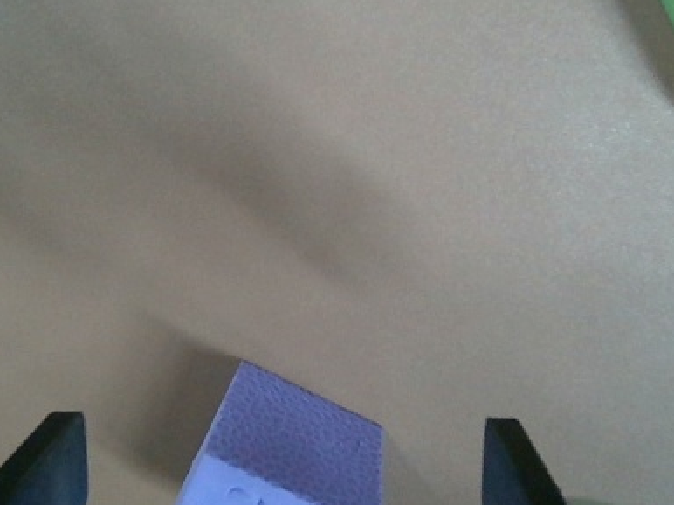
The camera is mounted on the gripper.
[INFO] gripper tip distance to the lavender block at <287, 467>: 5 centimetres
